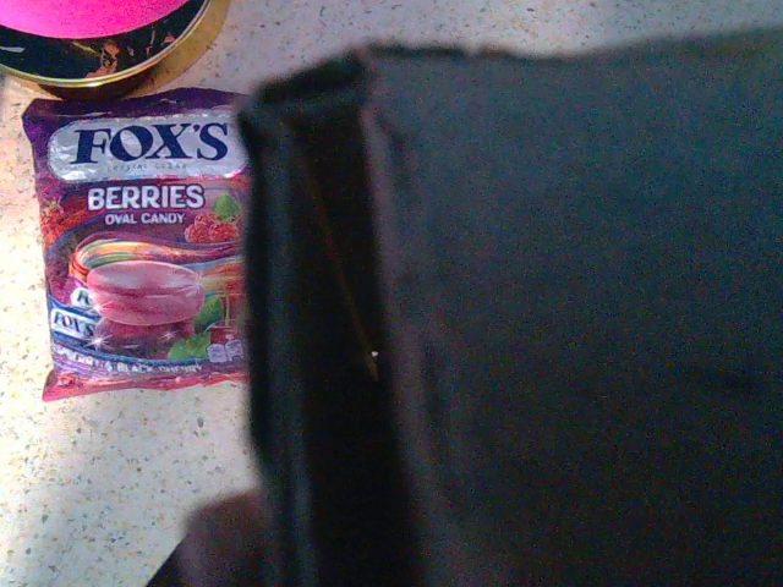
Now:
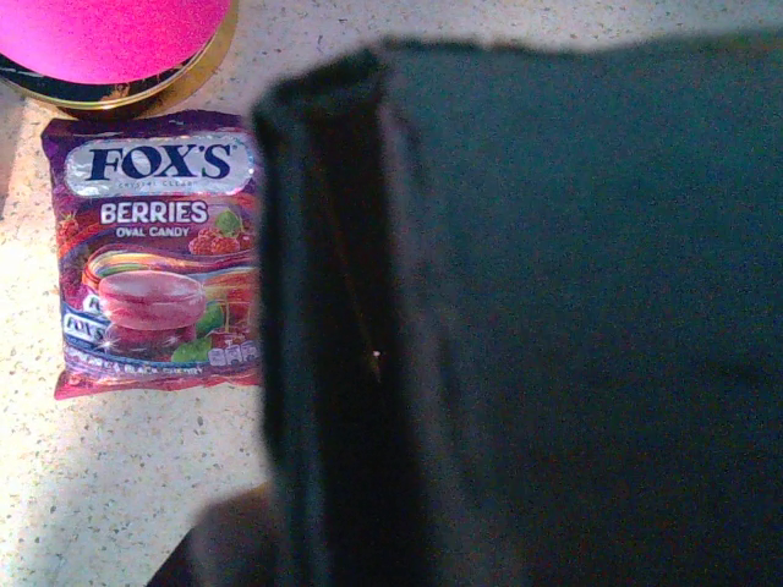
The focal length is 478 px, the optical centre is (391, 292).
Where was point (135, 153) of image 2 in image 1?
[124, 133]
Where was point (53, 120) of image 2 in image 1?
[35, 100]
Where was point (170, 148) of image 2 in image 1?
[162, 128]
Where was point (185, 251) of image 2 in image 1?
[180, 239]
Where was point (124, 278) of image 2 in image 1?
[114, 269]
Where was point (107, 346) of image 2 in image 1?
[97, 343]
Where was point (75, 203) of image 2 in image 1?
[60, 188]
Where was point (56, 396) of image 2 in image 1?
[45, 398]
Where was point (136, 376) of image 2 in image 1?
[130, 374]
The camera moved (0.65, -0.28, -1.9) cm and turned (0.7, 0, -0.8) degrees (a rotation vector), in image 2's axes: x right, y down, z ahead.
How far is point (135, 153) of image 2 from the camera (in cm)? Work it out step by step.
Match in image 1: (124, 133)
Lens distortion: small
Corrected for the turn = (124, 133) rotated by (-0.7, 0, 0.8) degrees = (127, 136)
Shift in y = 136 - 153 = -17 px
Pixels from centre = 136 - 292 = -156 px
Depth = (focal length · move down - pixels from centre · move ahead) / shift = (478 · (-0.28) - (-156) · (-1.9)) / (-17) = (-133.84 - 296.4) / (-17) = -430.24 / (-17) = 25.3 cm
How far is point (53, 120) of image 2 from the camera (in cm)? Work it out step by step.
Match in image 1: (35, 100)
Lens distortion: small
Corrected for the turn = (35, 100) rotated by (-0.7, 0, 0.8) degrees = (39, 102)
Shift in y = 102 - 120 = -18 px
Pixels from centre = 102 - 292 = -190 px
Depth = (focal length · move down - pixels from centre · move ahead) / shift = (478 · (-0.28) - (-190) · (-1.9)) / (-18) = (-133.84 - 361) / (-18) = -494.84 / (-18) = 27.5 cm
